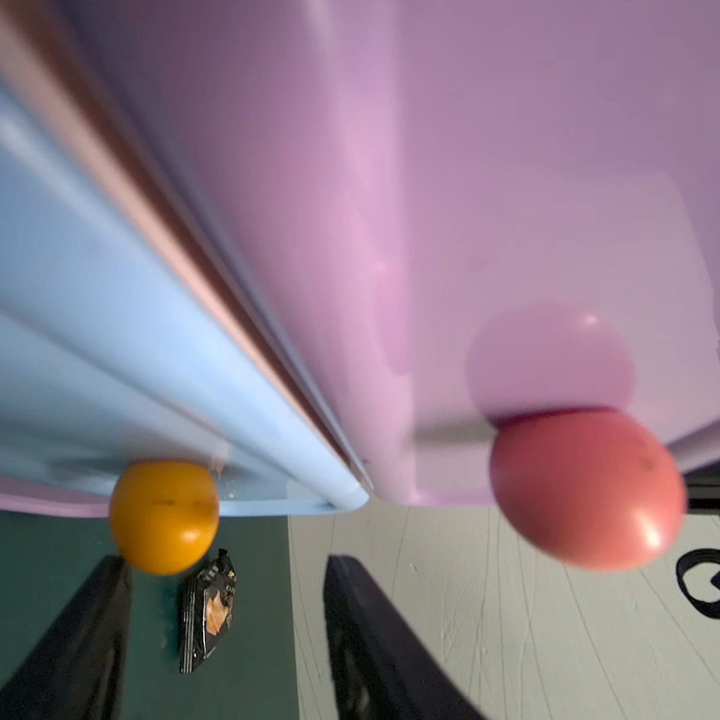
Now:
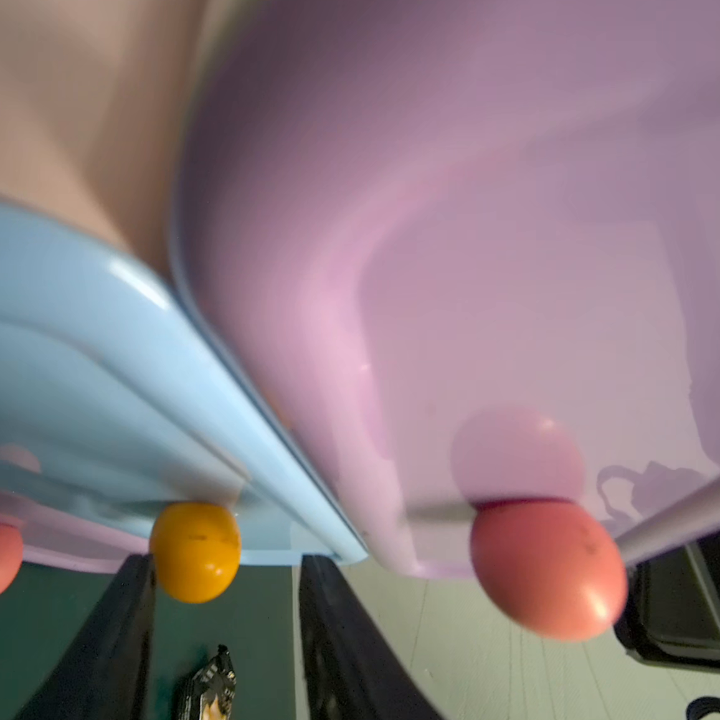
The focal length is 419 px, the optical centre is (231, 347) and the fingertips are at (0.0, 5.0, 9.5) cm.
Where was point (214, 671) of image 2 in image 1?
[215, 571]
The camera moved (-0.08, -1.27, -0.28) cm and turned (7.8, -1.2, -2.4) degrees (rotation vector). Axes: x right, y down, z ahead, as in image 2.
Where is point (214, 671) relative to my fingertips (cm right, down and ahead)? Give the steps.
In image 1: (215, 571)
Lens distortion: small, but non-square pixels can throw off triangulation
Depth ≈ 30.2 cm
Right of the camera ≈ -1.2 cm
Down from the camera ≈ 21.9 cm
From the fingertips = (right, down, depth) - fingertips = (-1.2, 21.9, 30.2) - (0.0, 5.0, 9.5) = (-1.2, 16.9, 20.7) cm
Would the fingertips close on that exact spot? no
